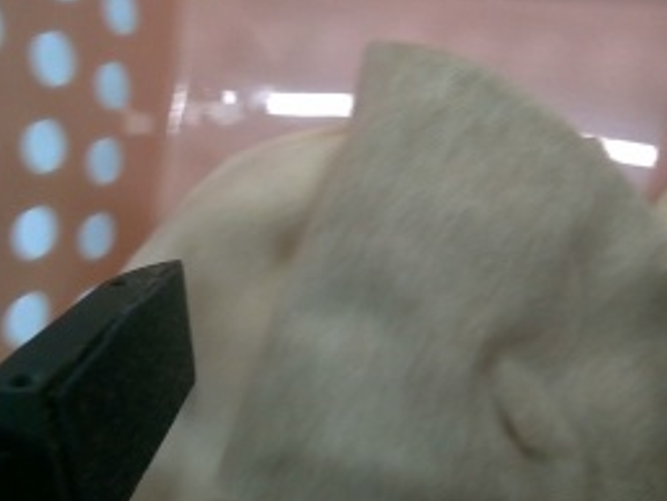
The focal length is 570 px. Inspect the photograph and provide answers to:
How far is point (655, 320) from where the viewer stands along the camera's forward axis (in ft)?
0.29

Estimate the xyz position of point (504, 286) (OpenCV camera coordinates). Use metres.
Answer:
(0.029, 0.006, 0.092)

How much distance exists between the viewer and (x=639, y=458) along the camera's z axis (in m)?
0.09

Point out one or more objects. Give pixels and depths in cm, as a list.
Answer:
- folded beige sock (455, 359): 9.2 cm
- basket wall (66, 86): 10.5 cm

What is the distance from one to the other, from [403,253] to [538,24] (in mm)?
63

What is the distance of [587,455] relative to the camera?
0.295ft

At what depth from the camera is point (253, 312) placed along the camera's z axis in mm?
106

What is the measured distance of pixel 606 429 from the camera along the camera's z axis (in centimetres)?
9.0

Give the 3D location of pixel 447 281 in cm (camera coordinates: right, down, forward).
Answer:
(1.9, 0.5, 9.3)

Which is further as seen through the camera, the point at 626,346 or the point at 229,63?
the point at 229,63

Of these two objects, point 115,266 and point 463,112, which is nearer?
point 463,112

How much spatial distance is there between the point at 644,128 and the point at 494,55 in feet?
0.12

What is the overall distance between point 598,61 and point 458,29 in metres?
0.03

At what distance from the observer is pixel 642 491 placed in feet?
0.29

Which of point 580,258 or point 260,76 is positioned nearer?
point 580,258

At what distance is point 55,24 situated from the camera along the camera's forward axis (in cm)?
10.2

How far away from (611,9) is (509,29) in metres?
0.02

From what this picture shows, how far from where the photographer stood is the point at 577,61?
116mm
